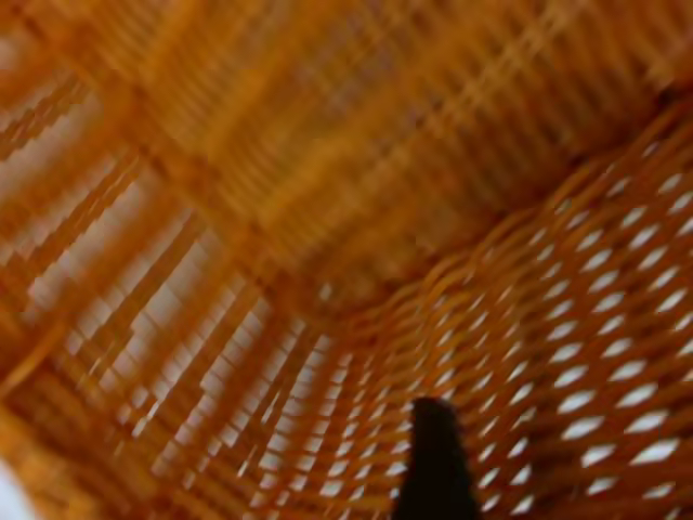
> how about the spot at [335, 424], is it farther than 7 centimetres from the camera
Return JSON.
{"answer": true}
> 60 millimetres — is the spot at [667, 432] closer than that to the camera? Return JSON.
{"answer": false}
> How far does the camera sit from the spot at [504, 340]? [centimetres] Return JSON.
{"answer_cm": 14.5}
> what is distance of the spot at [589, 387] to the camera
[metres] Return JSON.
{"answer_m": 0.119}
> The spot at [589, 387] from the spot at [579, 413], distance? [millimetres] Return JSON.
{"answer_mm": 6}
